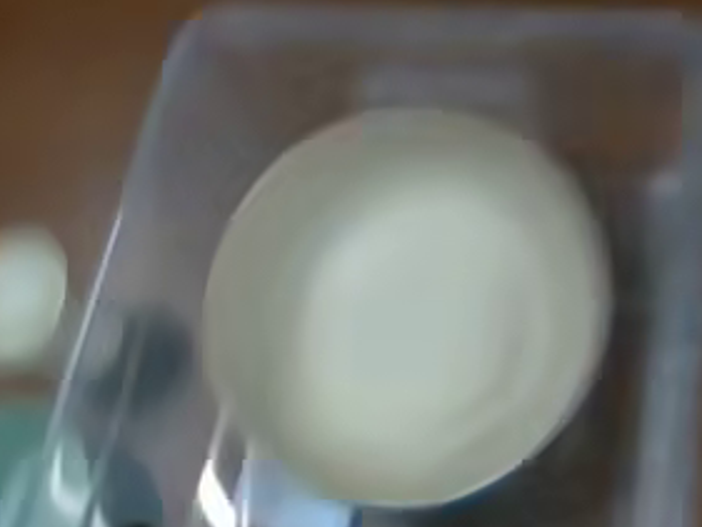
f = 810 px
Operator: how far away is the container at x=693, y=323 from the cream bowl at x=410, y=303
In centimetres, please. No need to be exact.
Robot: About 16 cm
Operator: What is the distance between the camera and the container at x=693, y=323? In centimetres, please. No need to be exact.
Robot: About 32 cm
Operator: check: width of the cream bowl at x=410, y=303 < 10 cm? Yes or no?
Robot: No
